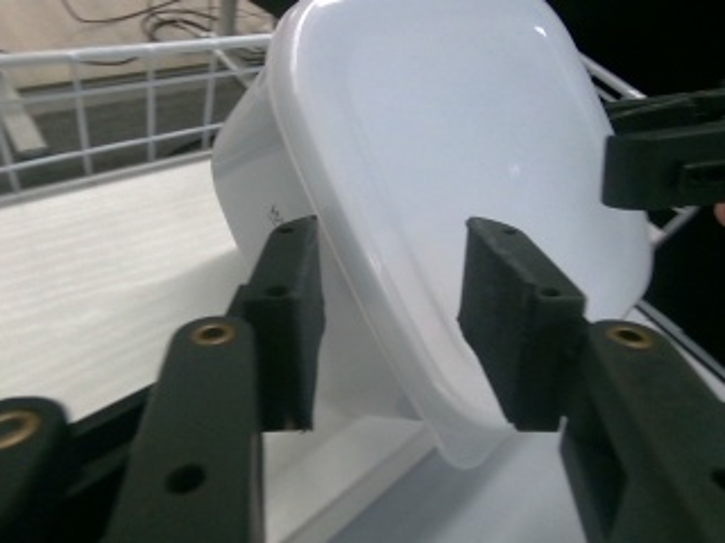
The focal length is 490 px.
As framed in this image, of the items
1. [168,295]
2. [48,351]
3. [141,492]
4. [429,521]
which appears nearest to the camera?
[141,492]

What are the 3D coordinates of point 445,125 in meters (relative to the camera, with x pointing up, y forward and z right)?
(0.047, 0.159, 0.027)

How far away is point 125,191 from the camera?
0.655 ft

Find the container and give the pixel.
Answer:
(447, 170)

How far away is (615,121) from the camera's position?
0.601 ft

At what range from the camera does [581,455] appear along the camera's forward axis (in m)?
0.07

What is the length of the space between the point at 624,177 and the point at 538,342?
10.1 centimetres

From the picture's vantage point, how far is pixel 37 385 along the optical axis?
146mm

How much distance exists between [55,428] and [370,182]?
0.299ft

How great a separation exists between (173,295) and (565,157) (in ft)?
0.51

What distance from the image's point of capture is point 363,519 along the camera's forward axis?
13.09 inches

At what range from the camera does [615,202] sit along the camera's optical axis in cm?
15.8

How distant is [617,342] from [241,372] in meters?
0.05

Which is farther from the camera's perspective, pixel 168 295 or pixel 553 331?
pixel 168 295

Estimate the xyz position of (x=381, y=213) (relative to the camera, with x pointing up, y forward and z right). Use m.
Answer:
(0.015, 0.128, 0.005)

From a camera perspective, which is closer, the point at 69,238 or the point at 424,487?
the point at 69,238

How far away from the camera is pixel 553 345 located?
0.08 m

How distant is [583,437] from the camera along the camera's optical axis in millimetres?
74
